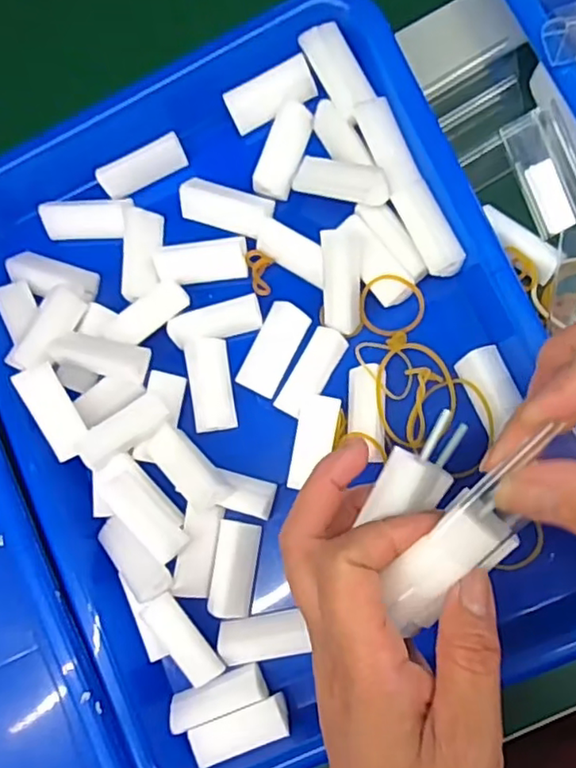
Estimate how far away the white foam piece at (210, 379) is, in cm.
31.3
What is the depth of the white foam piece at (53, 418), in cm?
29.4
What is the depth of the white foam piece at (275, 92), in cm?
31.6
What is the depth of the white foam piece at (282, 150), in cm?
31.2
